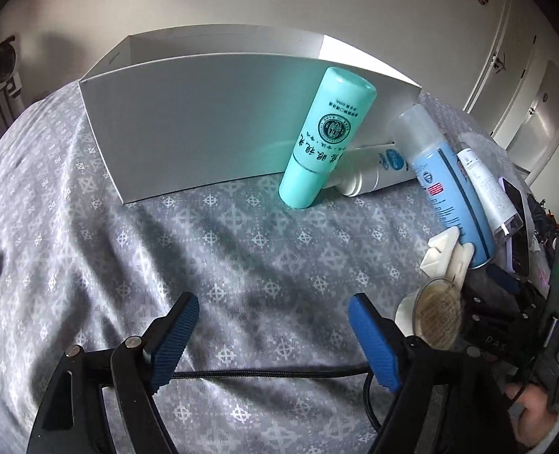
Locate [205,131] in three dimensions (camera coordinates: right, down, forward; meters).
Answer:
(-0.046, -0.061, 0.131)

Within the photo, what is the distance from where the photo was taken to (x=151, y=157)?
0.422ft

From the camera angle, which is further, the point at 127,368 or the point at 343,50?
the point at 343,50

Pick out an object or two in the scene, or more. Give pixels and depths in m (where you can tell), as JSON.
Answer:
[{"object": "open white cardboard box", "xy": [198, 126], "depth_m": 0.126}, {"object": "black braided cable", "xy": [266, 374]}, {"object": "blue label", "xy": [395, 160], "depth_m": 0.195}]

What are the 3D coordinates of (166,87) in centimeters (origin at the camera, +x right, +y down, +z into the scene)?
(-5.8, -7.4, 9.3)

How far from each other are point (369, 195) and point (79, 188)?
10.91 inches

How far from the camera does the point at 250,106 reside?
0.127 m

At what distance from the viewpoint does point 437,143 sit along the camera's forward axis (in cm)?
16.0

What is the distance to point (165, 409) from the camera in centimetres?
9.0

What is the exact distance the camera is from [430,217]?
0.675 feet

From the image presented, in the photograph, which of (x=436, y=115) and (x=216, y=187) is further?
(x=436, y=115)

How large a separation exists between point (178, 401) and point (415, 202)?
26.9cm

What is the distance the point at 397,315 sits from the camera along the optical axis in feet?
0.477

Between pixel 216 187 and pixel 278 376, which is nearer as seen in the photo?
pixel 278 376

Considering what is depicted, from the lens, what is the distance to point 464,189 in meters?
0.158

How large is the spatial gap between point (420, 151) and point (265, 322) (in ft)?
0.633

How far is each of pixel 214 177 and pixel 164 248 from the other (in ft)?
0.219

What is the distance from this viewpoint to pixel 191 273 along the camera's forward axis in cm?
13.7
